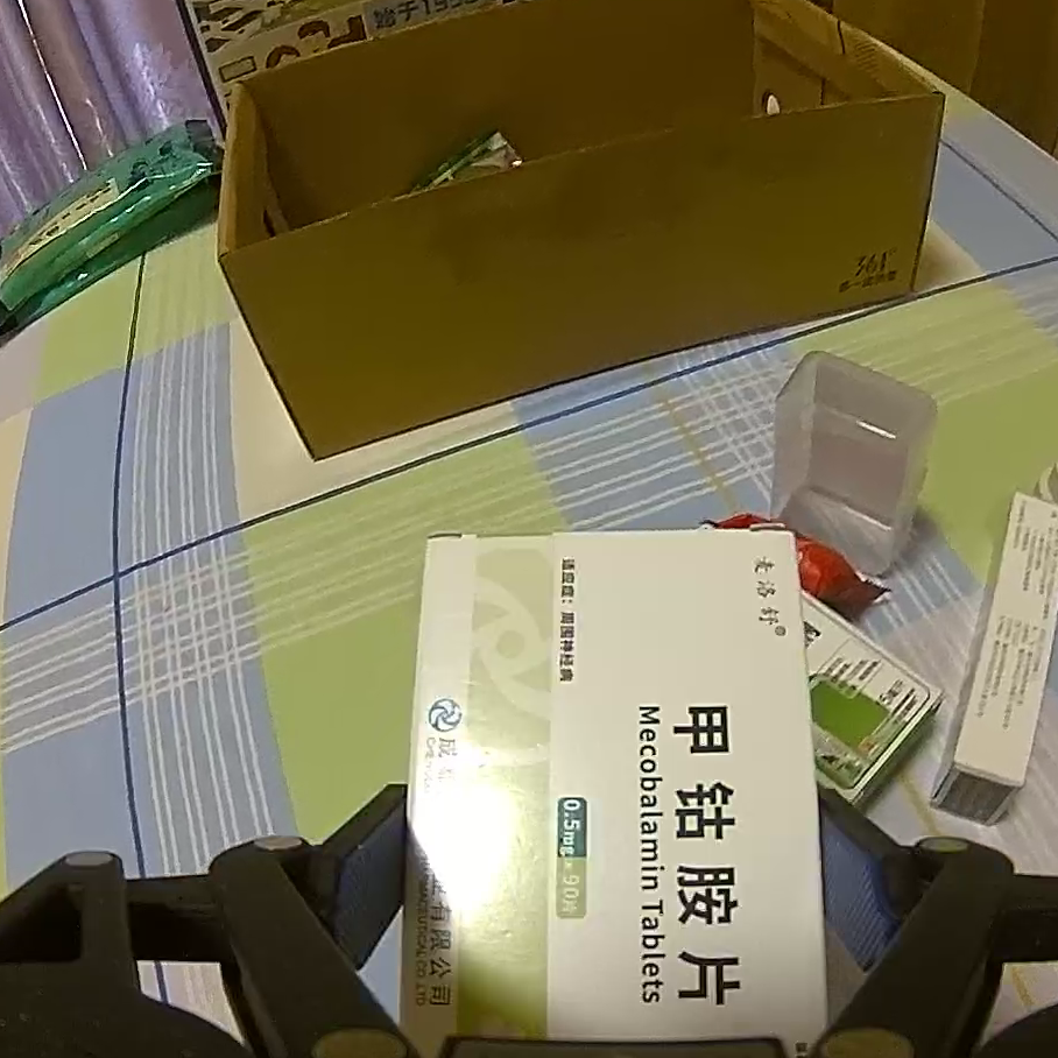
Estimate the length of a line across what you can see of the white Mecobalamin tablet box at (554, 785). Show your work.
Actual size ≈ 6.0 cm
Opposite edges: (410, 781), (817, 794)
Size in the image = sqrt((817 - 410)^2 + (794 - 781)^2) = 407 px
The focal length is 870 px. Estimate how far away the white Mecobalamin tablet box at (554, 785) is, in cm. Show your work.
Depth = focal length * actual size / size in the image = 870 * 6.0 / 407 = 12.8 cm
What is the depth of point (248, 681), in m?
0.347
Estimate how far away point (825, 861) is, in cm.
11.6
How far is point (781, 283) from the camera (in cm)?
41.6
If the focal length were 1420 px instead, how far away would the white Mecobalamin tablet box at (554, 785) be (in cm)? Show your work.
Depth = focal length * actual size / size in the image = 1420 * 6.0 / 407 = 20.9 cm
